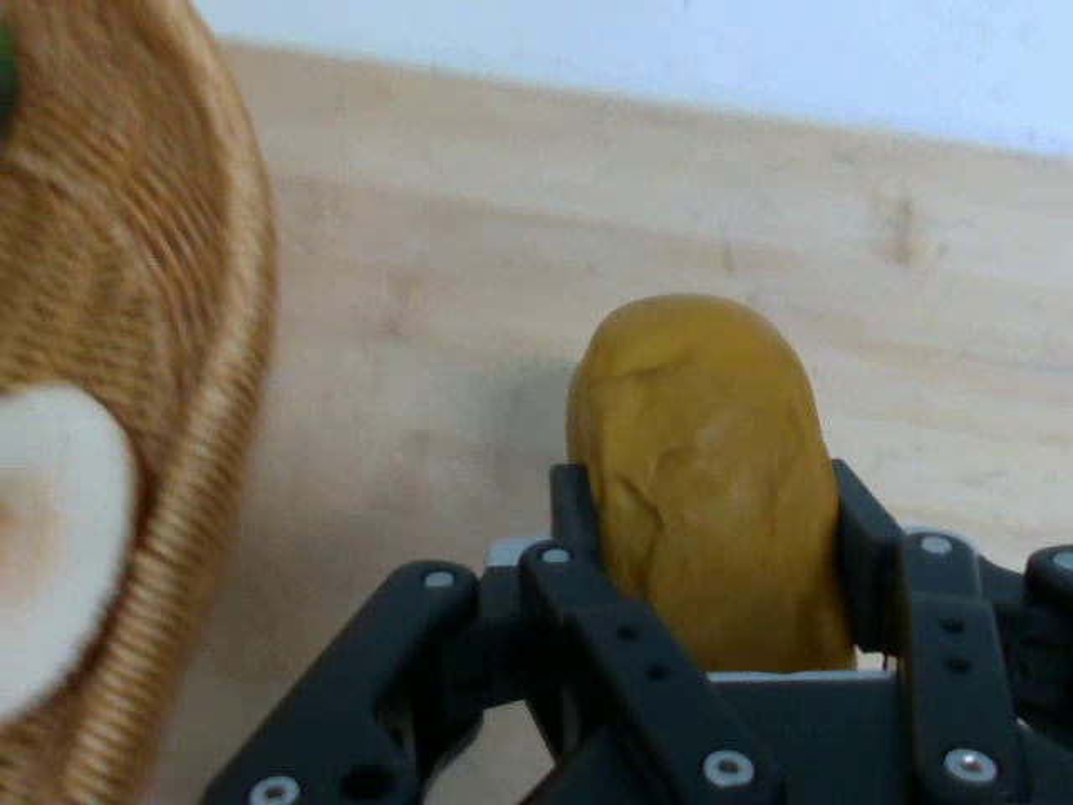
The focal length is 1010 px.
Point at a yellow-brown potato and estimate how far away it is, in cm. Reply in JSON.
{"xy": [696, 388], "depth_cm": 17.5}
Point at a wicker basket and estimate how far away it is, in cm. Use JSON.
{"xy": [168, 334], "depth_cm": 27.6}
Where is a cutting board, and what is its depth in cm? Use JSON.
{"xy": [503, 254], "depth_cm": 29.1}
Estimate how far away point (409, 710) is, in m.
0.126
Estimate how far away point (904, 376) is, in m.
0.277
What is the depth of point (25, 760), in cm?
24.1
